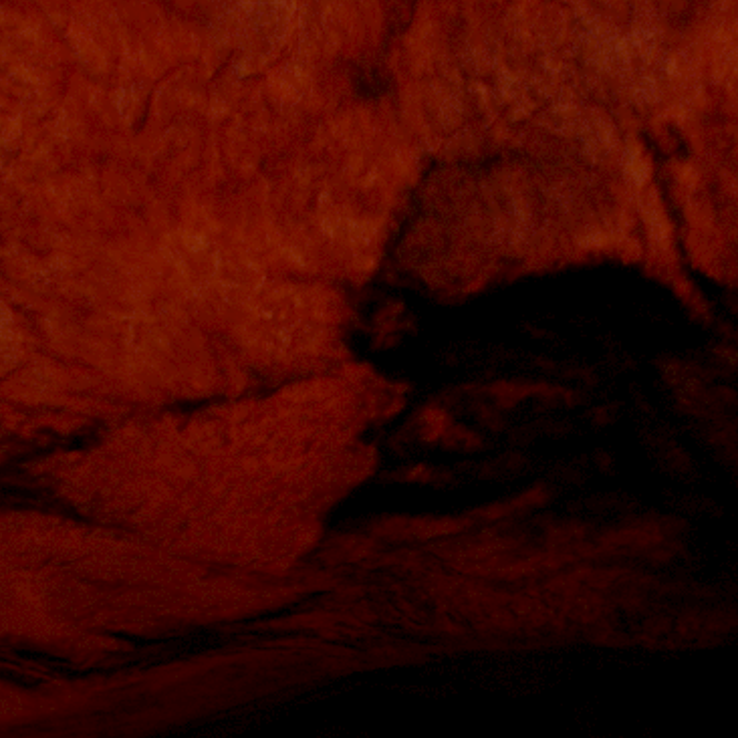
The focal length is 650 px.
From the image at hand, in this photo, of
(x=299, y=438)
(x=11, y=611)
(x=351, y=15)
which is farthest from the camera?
(x=11, y=611)

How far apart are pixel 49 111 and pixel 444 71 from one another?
1.19 metres

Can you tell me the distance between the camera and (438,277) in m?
2.55

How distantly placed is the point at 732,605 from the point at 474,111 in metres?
3.29

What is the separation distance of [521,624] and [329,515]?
174 cm

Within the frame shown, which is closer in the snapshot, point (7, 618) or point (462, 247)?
point (462, 247)

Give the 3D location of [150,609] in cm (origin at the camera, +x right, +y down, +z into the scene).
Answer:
(-114, 129, 341)

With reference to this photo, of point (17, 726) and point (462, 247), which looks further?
point (17, 726)

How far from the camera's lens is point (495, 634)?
4045 millimetres

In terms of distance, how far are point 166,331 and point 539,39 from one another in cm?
163

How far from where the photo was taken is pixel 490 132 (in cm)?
235

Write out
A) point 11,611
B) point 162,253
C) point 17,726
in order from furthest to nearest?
point 17,726
point 11,611
point 162,253

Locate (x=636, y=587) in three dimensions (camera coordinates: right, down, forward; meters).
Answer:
(1.59, 1.31, 3.57)

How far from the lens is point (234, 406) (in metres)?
2.62

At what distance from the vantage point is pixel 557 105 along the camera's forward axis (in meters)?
2.36

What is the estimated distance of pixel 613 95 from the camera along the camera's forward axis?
94.0 inches

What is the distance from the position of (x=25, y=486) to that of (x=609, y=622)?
3.31 m

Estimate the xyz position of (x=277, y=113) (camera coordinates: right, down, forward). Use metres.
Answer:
(-0.27, -0.77, 2.15)

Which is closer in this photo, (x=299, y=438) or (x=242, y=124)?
(x=242, y=124)

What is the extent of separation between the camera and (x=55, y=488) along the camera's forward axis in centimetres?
273

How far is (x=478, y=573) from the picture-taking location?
3513 mm

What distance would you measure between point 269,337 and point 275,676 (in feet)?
10.5

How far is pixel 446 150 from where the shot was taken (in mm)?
2343
